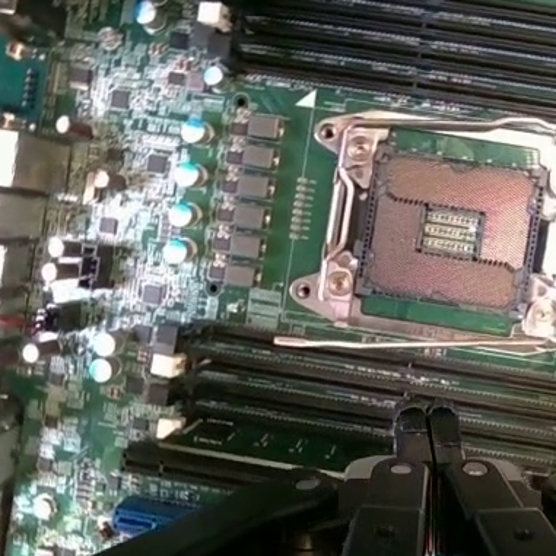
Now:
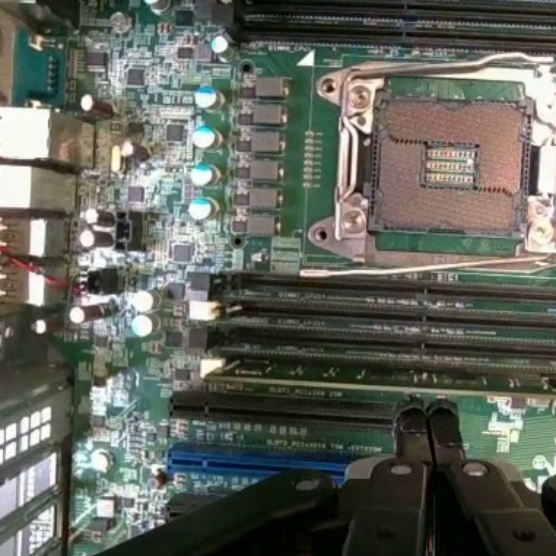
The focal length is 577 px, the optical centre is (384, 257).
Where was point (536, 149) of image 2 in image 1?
[545, 224]
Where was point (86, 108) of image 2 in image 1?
[62, 130]
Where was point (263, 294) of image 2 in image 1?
[235, 347]
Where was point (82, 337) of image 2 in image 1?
[36, 373]
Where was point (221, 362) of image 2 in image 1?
[180, 423]
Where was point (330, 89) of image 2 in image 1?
[329, 135]
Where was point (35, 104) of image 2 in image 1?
[8, 118]
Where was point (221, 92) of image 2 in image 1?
[210, 126]
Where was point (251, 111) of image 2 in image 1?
[241, 150]
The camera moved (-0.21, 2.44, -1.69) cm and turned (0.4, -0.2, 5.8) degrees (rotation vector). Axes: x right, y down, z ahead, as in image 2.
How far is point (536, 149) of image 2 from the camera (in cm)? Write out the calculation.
Same point in image 1: (545, 224)
Lens distortion: small
Without the rotation = (545, 224) rotated by (-0.4, 0.2, -5.8) degrees = (543, 212)
Shift in y = 212 - 149 = 63 px
Pixels from centre = 212 - 257 = -45 px
Depth = (focal length × move down - pixels from centre × move ahead) / shift = (577 × 2.44 - (-45) × (-1.69)) / 63 = (1407.88 - 76.05) / 63 = 1331.83 / 63 = 21.1 cm
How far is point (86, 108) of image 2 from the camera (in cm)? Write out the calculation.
Same point in image 1: (62, 130)
Lens distortion: small
Without the rotation = (62, 130) rotated by (-0.4, 0.2, -5.8) degrees = (54, 167)
Shift in y = 167 - 108 = 59 px
Pixels from centre = 167 - 257 = -90 px
Depth = (focal length × move down - pixels from centre × move ahead) / shift = (577 × 2.44 - (-90) × (-1.69)) / 59 = (1407.88 - 152.1) / 59 = 1255.78 / 59 = 21.3 cm
